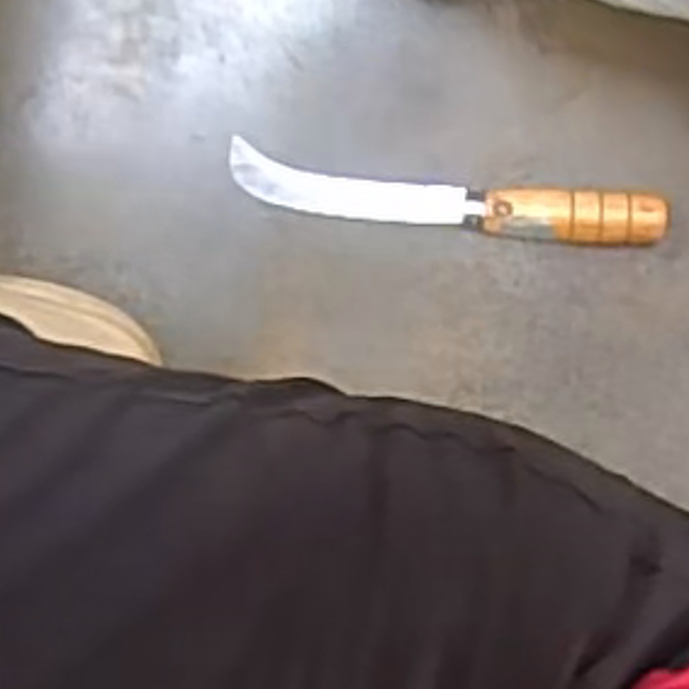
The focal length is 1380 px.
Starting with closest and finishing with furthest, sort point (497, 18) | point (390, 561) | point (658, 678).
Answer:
point (390, 561), point (658, 678), point (497, 18)

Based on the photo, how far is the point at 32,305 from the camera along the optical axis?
1.977 feet

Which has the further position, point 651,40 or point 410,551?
point 651,40

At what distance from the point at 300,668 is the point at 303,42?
0.392m

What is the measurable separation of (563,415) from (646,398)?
0.134ft

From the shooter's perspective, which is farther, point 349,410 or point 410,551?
point 349,410

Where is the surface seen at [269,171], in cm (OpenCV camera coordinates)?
(-3.5, -8.0, 63.6)

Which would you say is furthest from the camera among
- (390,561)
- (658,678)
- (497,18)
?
(497,18)

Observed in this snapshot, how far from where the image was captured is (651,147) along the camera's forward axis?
2.110 ft

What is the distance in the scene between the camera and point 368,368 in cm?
64.5

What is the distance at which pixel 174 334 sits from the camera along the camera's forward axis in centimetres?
63.5

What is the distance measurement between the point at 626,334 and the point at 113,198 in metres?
0.247

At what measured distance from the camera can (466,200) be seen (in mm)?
629

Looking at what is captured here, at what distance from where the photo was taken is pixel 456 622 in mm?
320

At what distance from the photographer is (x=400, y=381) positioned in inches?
25.54

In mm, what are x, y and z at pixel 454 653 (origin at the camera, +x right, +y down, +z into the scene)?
(25, 69, 318)

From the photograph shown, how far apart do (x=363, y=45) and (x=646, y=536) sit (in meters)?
0.327

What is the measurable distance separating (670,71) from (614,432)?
0.174 metres

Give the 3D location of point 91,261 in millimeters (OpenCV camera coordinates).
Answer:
(-114, -38, 635)

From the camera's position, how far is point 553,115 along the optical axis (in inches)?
25.11

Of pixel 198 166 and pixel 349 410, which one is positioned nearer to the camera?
pixel 349 410

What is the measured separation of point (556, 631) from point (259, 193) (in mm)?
339

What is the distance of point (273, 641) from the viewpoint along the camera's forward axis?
29.3 centimetres
